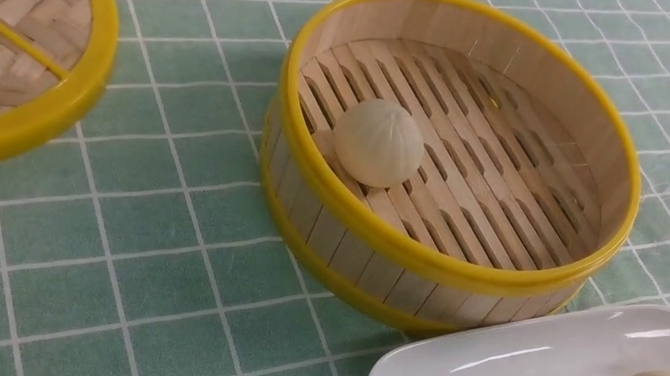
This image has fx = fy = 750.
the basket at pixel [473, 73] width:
205 mm
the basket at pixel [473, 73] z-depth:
522 mm
